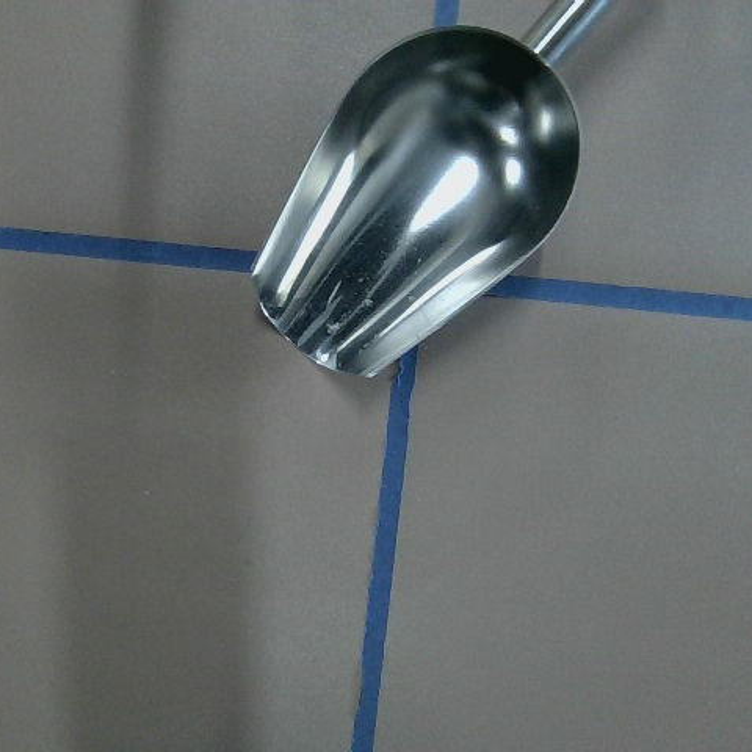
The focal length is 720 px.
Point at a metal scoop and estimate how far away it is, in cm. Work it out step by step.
Position in the image: (437, 179)
Edges: (340, 108), (547, 232)
Apparent span = sqrt((547 - 340)^2 + (232 - 108)^2) = 241 px
Actual span ≈ 9.5 cm
Depth = focal length * actual span / apparent span = 720 * 9.5 / 241 = 28.4 cm
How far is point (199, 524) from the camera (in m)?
0.336
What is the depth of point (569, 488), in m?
0.325
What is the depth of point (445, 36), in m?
0.271
